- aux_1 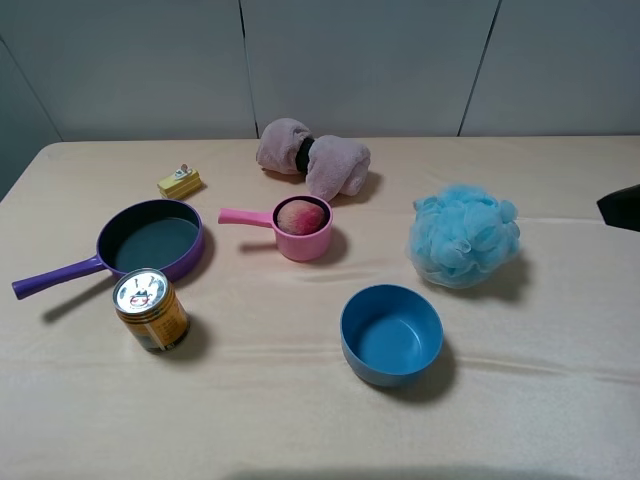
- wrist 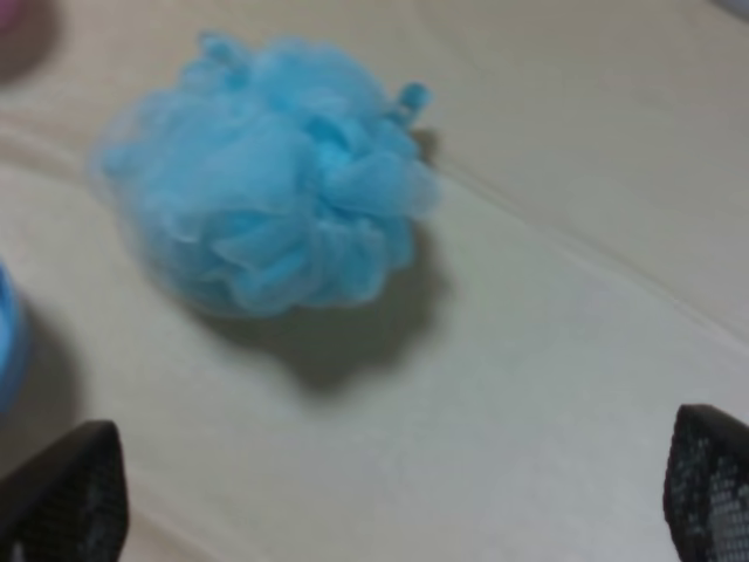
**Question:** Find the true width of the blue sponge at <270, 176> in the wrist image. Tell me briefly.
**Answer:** 157 mm or so.

